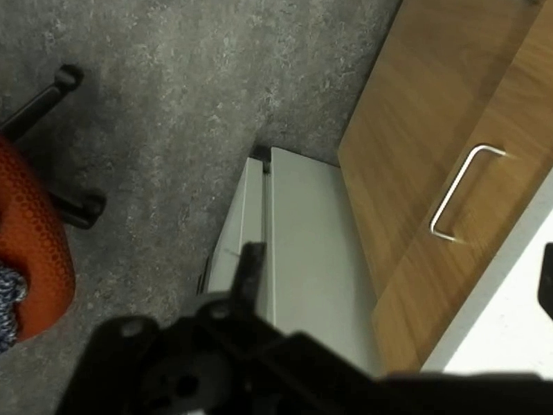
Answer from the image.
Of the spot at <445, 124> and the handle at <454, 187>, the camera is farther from the spot at <445, 124>.
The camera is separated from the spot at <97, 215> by 1338mm.
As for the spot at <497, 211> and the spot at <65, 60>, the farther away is the spot at <65, 60>.
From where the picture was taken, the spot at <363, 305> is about 804mm away.
